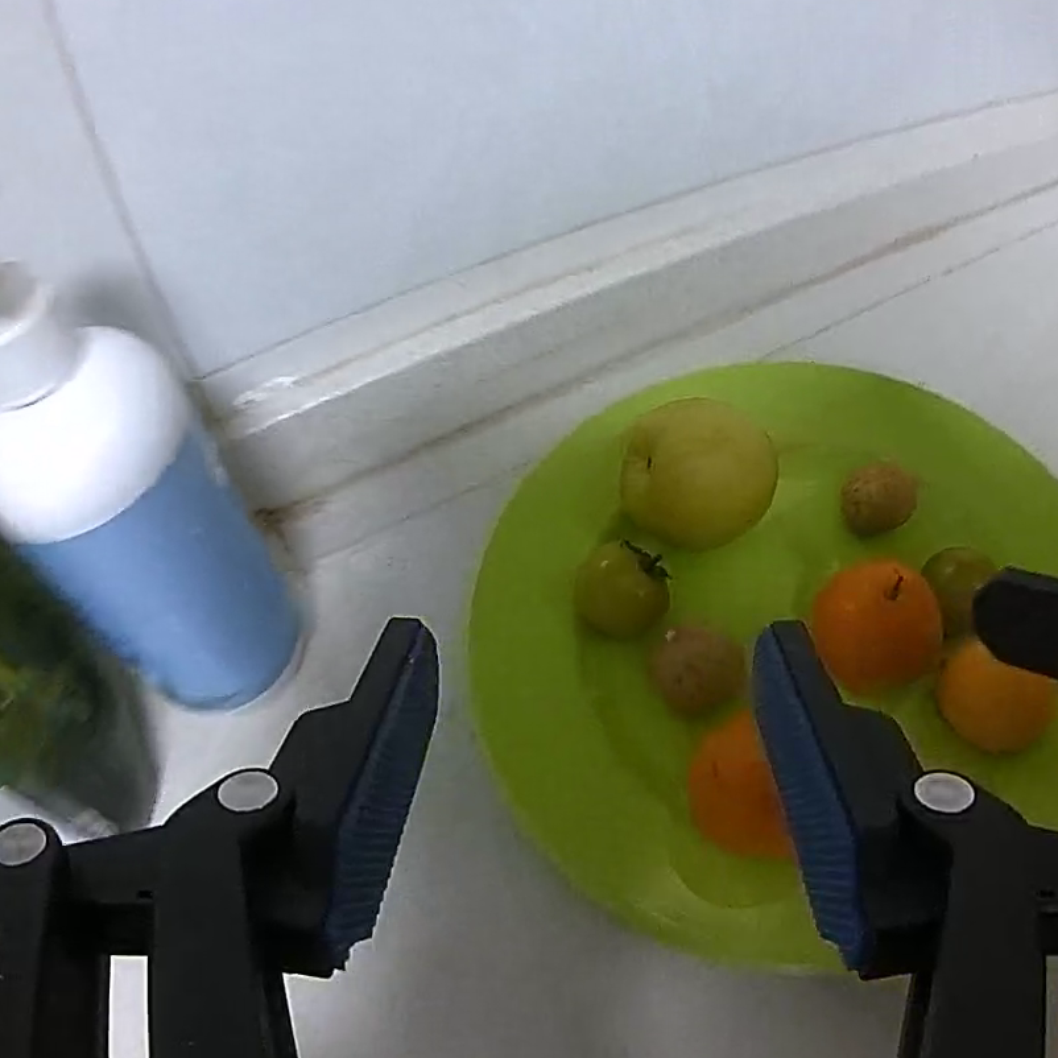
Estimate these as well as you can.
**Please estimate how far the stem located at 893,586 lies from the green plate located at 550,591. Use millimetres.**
106 mm.

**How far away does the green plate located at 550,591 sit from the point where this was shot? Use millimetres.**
254 mm.

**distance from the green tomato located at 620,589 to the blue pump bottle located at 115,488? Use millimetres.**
145 mm.

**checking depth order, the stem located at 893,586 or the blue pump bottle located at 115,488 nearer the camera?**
The blue pump bottle.

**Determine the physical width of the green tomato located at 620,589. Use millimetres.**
29 mm.

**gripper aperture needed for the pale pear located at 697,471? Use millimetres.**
50 mm.

